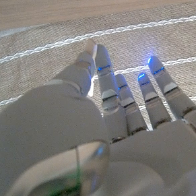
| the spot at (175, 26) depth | 0.392 metres |
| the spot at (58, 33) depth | 0.451 metres |
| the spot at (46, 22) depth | 0.437 metres |
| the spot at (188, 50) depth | 0.395 metres |
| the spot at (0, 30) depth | 0.474 metres |
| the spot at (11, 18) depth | 0.397 metres |
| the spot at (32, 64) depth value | 0.484 metres |
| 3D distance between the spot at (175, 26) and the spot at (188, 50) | 0.078 metres |
